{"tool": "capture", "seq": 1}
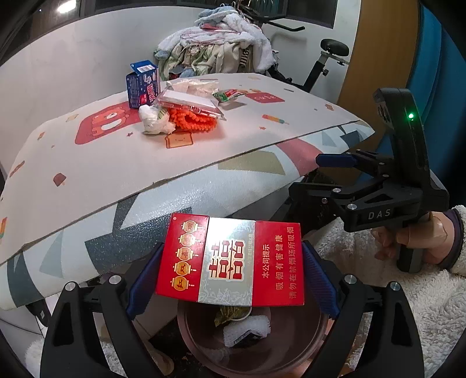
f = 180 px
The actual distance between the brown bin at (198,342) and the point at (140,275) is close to 240 mm.
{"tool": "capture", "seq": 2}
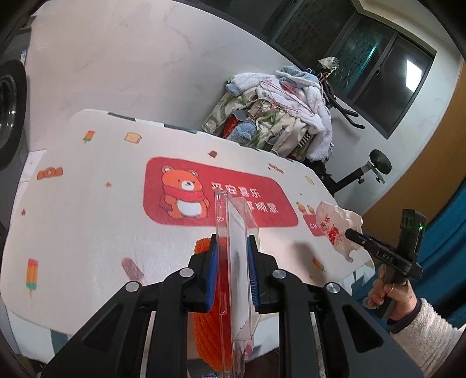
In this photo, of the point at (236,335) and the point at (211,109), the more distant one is the point at (211,109).
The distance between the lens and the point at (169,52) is 726 mm.
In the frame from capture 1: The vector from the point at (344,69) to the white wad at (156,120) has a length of 1444 mm.
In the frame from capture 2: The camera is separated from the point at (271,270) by 84 mm.
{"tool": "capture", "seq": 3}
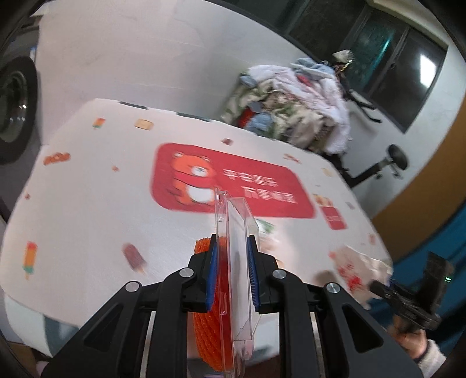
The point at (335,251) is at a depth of 351 mm.
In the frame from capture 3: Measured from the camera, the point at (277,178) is 448 mm away.
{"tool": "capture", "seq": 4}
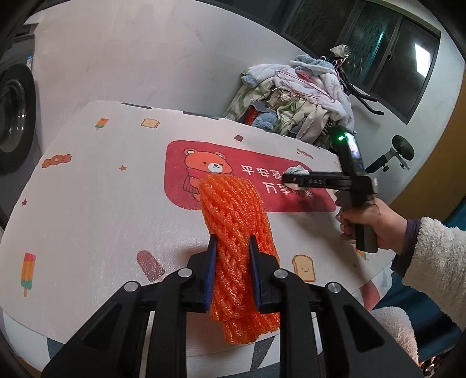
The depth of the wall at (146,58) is 675 mm.
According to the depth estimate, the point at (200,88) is 985 mm from the camera.
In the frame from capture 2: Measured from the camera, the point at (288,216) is 448 mm away.
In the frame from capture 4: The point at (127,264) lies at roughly 154 mm from the camera.
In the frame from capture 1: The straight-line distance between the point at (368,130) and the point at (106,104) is 765 mm.
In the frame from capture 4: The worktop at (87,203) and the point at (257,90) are 1102 mm apart.
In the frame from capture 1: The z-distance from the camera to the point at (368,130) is 393 mm.
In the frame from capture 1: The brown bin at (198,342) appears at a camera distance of 208 mm.
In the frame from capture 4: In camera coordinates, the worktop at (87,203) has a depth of 175 mm.
